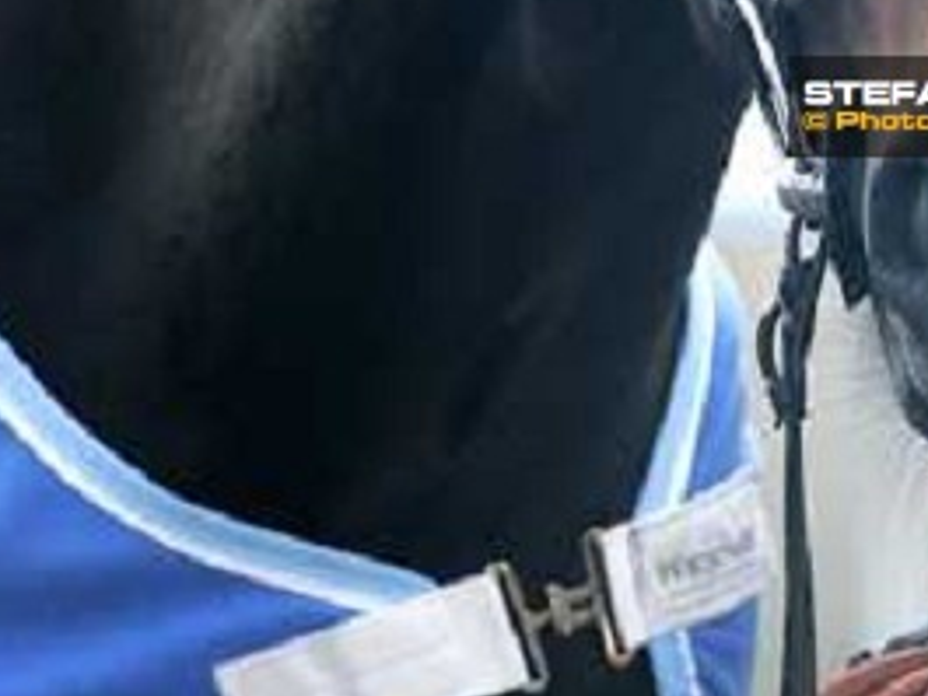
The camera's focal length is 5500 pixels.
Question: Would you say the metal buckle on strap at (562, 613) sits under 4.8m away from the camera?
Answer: yes

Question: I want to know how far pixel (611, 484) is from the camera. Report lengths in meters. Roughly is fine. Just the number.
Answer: 2.39

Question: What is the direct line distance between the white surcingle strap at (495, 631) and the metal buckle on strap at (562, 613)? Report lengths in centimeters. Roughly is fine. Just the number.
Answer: 3

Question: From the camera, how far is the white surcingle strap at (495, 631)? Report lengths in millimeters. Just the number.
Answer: 2371

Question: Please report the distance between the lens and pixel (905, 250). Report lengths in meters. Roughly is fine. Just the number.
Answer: 2.10

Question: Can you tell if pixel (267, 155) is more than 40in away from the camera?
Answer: yes

